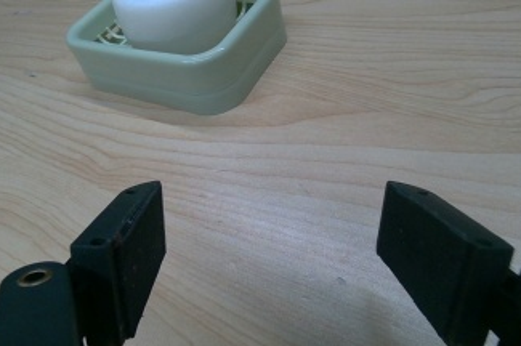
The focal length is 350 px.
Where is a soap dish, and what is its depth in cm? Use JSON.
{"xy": [199, 84], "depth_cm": 17.5}
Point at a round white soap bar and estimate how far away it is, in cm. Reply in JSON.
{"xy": [167, 26], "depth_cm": 17.4}
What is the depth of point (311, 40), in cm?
20.9
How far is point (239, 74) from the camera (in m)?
0.18
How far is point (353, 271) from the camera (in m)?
0.13
